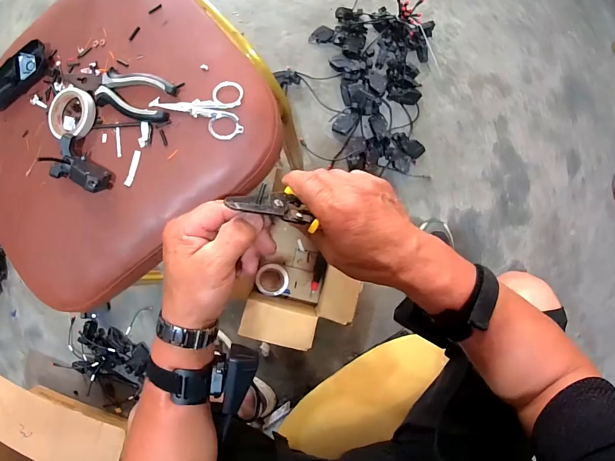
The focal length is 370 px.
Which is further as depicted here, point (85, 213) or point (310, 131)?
point (310, 131)

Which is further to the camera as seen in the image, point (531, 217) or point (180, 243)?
point (531, 217)

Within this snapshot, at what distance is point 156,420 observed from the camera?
0.947 ft

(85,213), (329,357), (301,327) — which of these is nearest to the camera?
(85,213)

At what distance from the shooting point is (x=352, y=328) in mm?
809

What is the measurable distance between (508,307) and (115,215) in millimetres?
394

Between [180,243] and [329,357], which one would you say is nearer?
[180,243]

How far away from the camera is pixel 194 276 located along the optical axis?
0.916ft

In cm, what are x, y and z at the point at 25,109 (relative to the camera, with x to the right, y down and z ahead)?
(-35.4, -14.7, 35.2)

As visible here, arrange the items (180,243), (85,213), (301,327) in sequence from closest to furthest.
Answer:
1. (180,243)
2. (85,213)
3. (301,327)

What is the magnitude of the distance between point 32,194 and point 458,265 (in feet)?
1.493

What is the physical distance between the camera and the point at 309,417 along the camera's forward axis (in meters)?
0.530

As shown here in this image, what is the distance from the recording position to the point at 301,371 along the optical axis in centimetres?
78.6

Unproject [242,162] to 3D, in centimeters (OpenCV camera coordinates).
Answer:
(-6.4, -6.8, 36.4)

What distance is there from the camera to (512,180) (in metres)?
0.835

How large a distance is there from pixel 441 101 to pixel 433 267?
64.6 centimetres

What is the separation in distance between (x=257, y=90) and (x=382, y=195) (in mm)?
166

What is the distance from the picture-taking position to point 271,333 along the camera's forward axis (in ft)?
2.224

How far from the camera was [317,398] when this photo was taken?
56.1 cm

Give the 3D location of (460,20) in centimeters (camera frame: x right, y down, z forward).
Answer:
(42.5, -53.9, 81.4)

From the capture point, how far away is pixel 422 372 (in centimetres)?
54.5

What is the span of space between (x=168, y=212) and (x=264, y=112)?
141 millimetres

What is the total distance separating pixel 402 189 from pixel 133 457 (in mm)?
720
